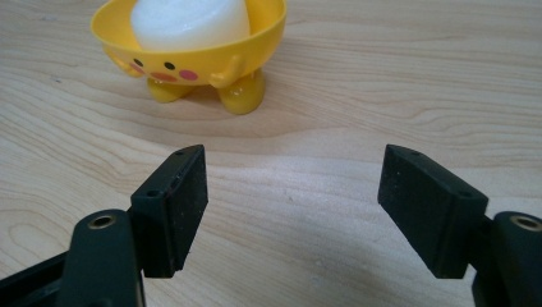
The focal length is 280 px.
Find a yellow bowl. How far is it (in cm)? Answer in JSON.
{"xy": [224, 65], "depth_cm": 14.4}
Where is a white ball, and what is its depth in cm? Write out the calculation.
Pixel: (175, 24)
Edges: (132, 25), (248, 25)
Size in pixels = 248 - 132 = 116 px
True size ≈ 6.3 cm
Distance = focal length * true size / size in pixels = 280 * 6.3 / 116 = 15.2 cm
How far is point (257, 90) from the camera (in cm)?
17.8
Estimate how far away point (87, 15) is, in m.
0.302
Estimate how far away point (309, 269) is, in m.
0.127
